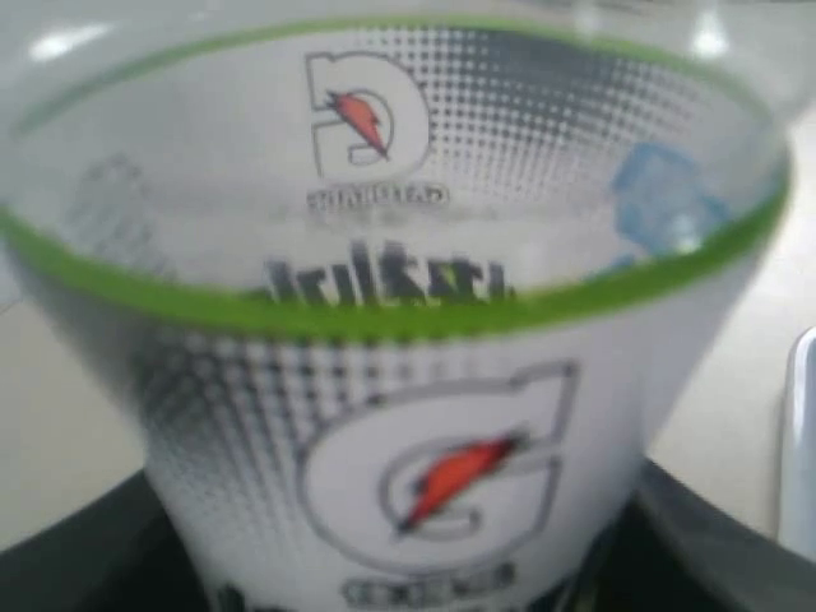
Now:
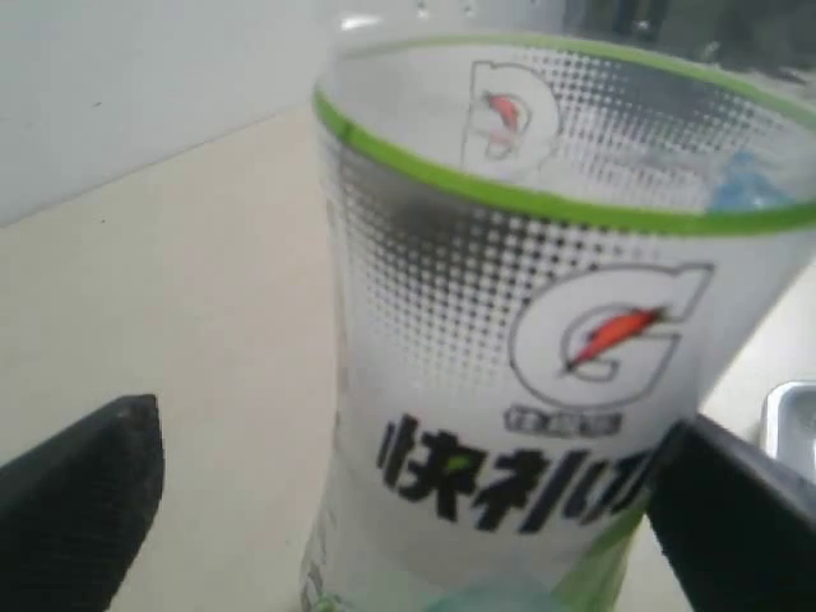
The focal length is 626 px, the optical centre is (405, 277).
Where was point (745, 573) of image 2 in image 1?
on the gripper
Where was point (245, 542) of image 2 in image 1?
out of view
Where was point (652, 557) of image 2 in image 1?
hidden
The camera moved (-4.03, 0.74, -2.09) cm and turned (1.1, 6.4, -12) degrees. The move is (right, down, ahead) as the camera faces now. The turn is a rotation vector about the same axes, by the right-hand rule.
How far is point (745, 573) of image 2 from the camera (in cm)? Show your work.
Match in image 1: it moves with the camera, so can't triangulate
Estimated depth ≈ 8.0 cm
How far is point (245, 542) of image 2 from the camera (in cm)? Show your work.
Match in image 1: out of view, so can't triangulate
Estimated depth ≈ 17.1 cm
